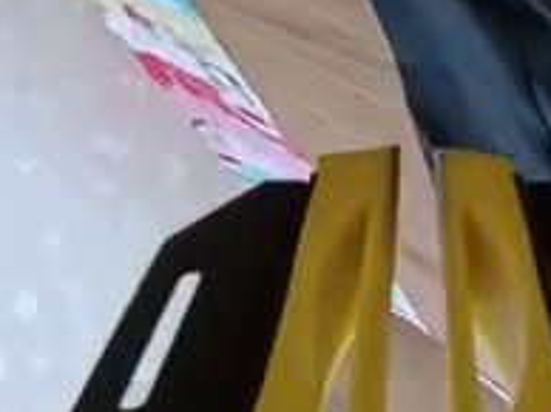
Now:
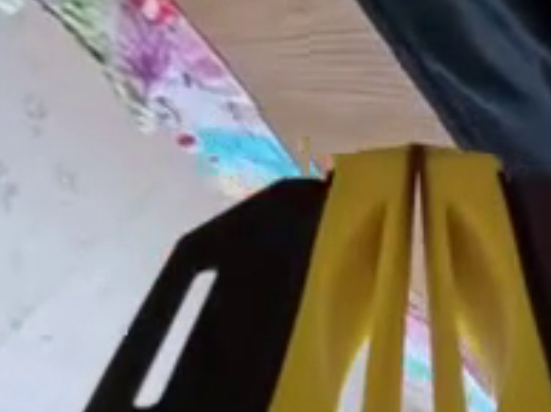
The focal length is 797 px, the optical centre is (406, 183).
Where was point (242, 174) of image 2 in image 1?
out of view
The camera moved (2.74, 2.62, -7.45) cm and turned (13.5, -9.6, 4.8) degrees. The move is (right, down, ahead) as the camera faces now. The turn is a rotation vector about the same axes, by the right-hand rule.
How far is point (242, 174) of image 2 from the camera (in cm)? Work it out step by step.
Same point in image 1: out of view, so can't triangulate
Depth ~ 124.2 cm
